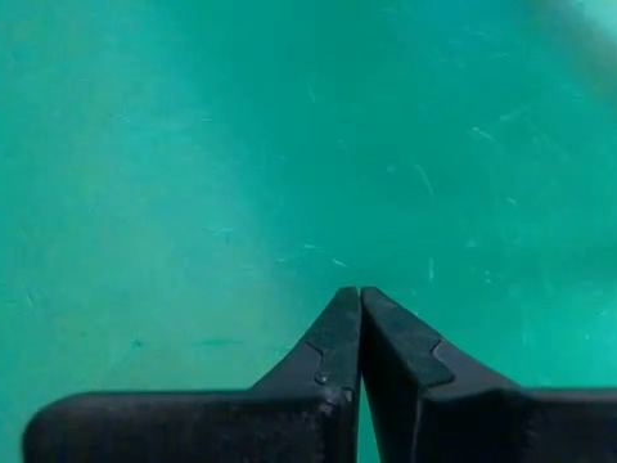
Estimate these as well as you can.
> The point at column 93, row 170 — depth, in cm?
18.1 centimetres
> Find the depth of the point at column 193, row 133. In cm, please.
19.0 centimetres
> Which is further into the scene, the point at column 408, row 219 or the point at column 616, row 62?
the point at column 616, row 62
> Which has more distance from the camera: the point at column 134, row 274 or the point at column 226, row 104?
the point at column 226, row 104
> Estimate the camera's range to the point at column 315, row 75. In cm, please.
20.8 centimetres
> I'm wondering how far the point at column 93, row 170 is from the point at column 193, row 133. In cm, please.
4.6 centimetres
